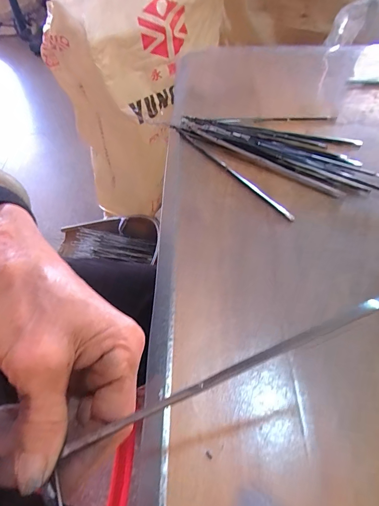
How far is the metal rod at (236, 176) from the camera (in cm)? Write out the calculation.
Endpoints: (173, 125), (293, 221)
Real span ≈ 16.2 cm
Span in pixels = √((293 − 173)² + (221 − 125)²) = 154 px
Focal length ≈ 330 px
Distance from the camera = focal length × real span ÷ span in pixels = 330 × 16.2 ÷ 154 = 34.7 cm
